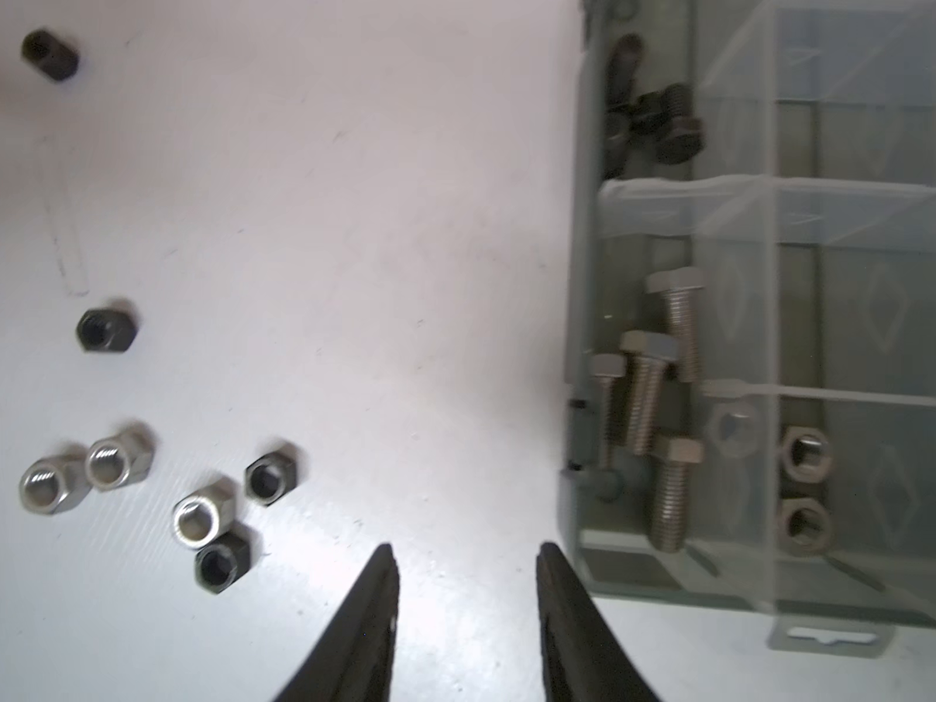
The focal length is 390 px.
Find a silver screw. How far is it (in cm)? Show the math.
Location: (651, 347)
Edge pixels: (634, 453), (650, 332)
Span in the image = √((650 − 634)² + (453 − 332)²) = 122 px
Physical span ≈ 5.0 cm
Distance = focal length × physical span / span in the image = 390 × 5.0 / 122 = 16.0 cm
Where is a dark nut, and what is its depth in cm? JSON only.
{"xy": [222, 561], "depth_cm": 19.2}
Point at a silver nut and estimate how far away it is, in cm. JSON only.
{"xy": [54, 486], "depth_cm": 19.9}
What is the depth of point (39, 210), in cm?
21.6
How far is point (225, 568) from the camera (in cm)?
19.3
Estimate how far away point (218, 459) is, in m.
0.200
